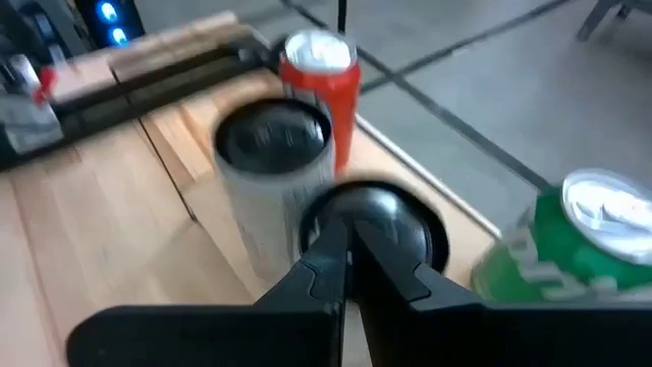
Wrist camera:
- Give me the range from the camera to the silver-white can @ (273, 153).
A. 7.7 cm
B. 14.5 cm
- B. 14.5 cm
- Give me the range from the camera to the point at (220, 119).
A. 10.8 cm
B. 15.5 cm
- B. 15.5 cm
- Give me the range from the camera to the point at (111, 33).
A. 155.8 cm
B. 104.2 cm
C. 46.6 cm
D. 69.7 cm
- A. 155.8 cm
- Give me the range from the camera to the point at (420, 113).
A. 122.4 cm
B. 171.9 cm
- B. 171.9 cm
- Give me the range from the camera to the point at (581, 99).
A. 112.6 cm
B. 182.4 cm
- B. 182.4 cm
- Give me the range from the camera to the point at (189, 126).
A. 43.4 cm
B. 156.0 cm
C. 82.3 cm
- A. 43.4 cm
